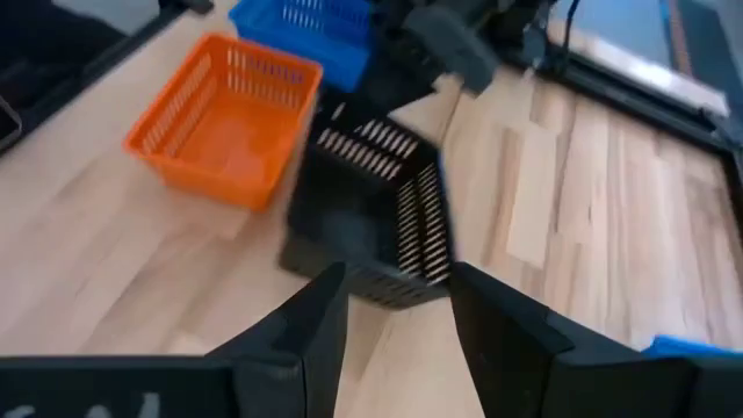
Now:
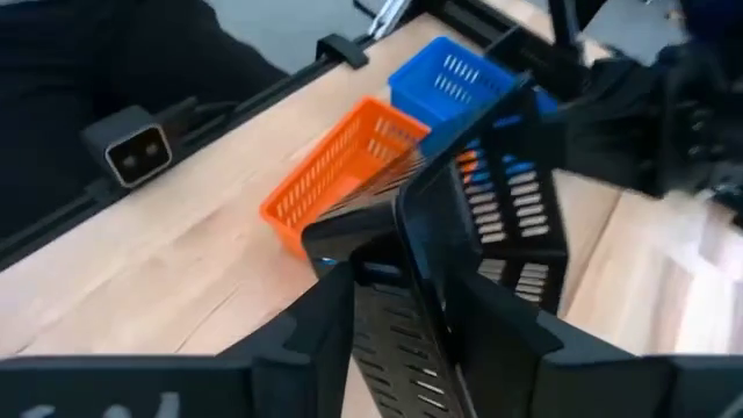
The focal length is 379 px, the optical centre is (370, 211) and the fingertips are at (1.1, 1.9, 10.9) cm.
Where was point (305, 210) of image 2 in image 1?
[182, 144]
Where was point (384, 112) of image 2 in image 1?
[233, 45]
